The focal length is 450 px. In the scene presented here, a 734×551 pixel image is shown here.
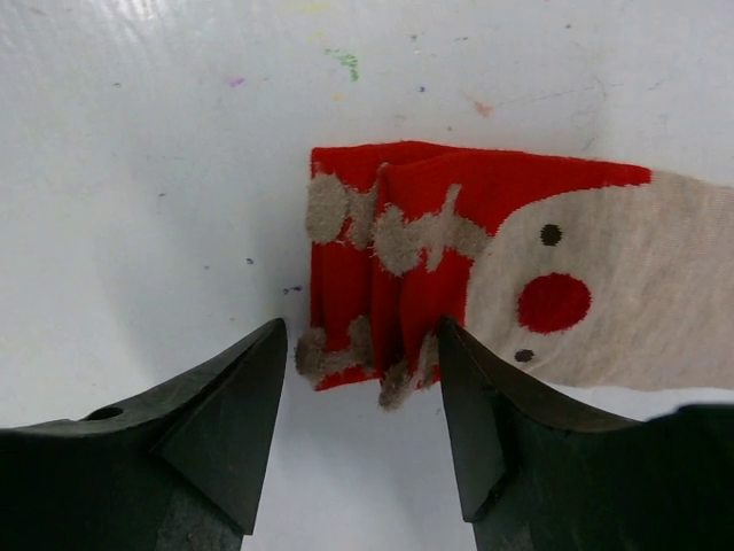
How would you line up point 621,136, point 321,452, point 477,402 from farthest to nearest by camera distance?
point 321,452 > point 621,136 > point 477,402

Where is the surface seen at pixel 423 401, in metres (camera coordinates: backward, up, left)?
(-0.174, -0.049, -0.018)

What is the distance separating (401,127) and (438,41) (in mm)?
24

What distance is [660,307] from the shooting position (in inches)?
5.59

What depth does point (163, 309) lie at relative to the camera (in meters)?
0.14

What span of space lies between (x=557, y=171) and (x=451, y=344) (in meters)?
0.06

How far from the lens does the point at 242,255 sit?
138mm

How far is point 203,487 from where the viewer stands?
0.266 feet

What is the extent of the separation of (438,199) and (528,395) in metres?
0.06

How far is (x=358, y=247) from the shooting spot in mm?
128

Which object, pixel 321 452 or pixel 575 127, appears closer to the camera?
pixel 575 127

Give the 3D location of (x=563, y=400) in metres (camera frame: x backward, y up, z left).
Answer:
(-0.083, -0.024, -0.035)

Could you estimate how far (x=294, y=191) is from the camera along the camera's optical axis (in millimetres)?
132

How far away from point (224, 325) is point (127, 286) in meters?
0.03

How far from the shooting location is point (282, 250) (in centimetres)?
13.9

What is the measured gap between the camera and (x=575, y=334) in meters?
0.15

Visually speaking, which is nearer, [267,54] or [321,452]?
[267,54]
